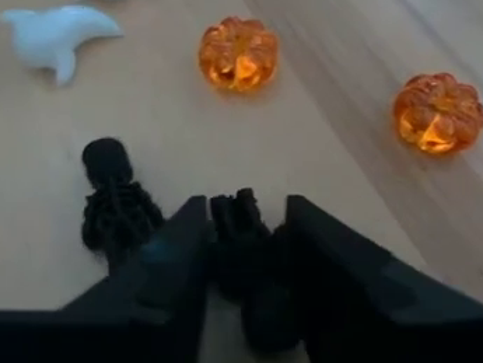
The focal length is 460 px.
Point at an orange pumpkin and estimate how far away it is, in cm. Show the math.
Pixel: (440, 114)
Opposite edges: (400, 92), (477, 136)
Size in pixels = √((477 - 400)² + (136 - 92)²) = 89 px
Real size ≈ 2.2 cm
Depth = focal length · real size / size in pixels = 460 · 2.2 / 89 = 11.4 cm
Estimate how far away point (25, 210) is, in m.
0.113
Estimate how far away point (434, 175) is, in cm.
12.1
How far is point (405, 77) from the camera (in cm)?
13.7
